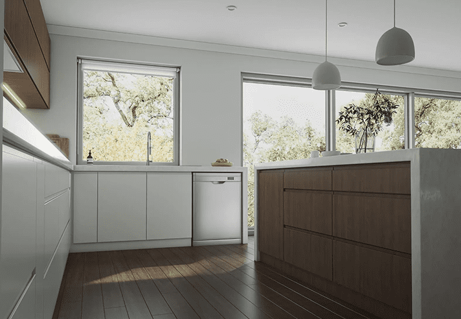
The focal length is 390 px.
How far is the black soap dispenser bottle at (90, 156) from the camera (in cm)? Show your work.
Edges: (90, 149), (90, 164)
Real size ~ 17.1 cm
Size in pixels = 164 - 149 = 15 px
Distance = focal length * real size / size in pixels = 390 * 17.1 / 15 = 444.6 cm
